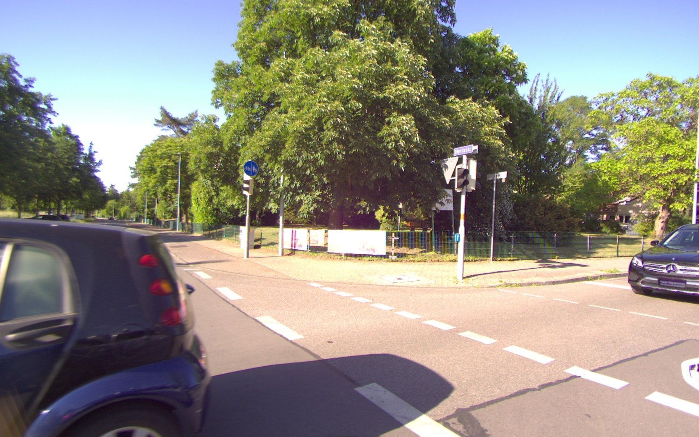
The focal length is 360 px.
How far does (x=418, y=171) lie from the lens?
1238 centimetres

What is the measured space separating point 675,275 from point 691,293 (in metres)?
0.76

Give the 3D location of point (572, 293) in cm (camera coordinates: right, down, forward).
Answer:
(476, 150, 775)

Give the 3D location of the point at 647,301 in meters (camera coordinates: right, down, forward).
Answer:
(5.75, 1.50, 6.98)

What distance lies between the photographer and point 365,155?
11468 mm

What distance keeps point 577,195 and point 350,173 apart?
95.6 ft

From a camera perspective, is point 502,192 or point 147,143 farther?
point 147,143

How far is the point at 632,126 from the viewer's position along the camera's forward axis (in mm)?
21686

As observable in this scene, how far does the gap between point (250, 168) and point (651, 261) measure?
1268 cm

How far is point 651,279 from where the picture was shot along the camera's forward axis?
7.93m

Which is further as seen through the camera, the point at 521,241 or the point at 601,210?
the point at 601,210

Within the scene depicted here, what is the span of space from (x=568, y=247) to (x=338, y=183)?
11936 mm

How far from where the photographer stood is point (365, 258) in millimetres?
12540

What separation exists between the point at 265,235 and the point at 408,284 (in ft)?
46.3

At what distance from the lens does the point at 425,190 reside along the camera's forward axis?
1250 centimetres

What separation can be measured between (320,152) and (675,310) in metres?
8.64

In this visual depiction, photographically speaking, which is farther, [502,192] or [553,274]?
[502,192]

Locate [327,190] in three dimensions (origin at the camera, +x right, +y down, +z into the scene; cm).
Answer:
(-104, -124, 1501)

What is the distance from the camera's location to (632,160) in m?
25.2

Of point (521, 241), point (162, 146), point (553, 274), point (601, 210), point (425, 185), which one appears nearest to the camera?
point (553, 274)

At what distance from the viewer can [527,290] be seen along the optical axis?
7.95 m

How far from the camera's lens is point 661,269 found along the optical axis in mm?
7746

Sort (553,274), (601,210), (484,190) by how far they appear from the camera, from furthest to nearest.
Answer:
(601,210)
(484,190)
(553,274)
